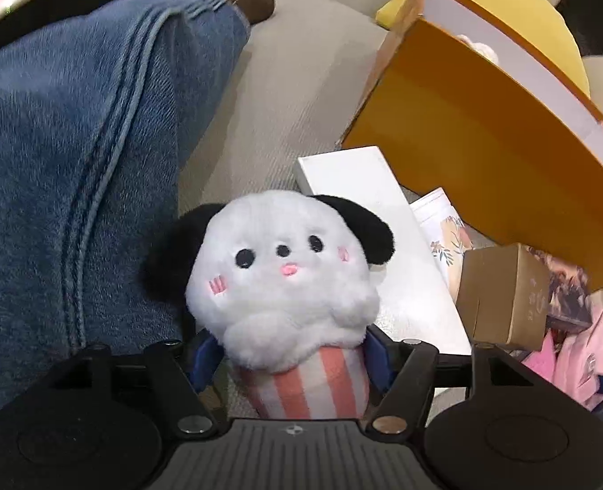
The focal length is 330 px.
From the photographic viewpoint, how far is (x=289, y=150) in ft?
0.608

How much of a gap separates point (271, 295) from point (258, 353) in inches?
0.74

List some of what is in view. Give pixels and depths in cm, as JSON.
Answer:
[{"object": "plush dog", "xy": [287, 272], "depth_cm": 10.4}]

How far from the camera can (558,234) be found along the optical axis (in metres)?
0.172

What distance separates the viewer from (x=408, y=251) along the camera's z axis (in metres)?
0.162

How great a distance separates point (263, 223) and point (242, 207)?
0.010 m

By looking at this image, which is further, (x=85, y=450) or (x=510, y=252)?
(x=510, y=252)

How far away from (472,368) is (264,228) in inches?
3.12

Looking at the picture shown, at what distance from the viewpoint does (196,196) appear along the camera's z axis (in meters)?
0.162

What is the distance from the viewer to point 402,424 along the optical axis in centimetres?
6.0

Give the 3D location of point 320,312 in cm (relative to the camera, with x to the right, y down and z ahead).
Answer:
(0.6, 2.2, 10.5)

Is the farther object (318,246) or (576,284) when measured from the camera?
(576,284)

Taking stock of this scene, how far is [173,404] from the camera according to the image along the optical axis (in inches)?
2.60

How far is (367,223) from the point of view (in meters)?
0.134

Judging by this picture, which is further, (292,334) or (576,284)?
(576,284)

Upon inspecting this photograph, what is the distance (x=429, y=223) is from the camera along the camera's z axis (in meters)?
0.188

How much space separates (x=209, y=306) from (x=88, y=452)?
6.3 cm

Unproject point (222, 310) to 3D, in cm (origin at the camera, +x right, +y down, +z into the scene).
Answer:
(-2.5, 2.1, 10.1)
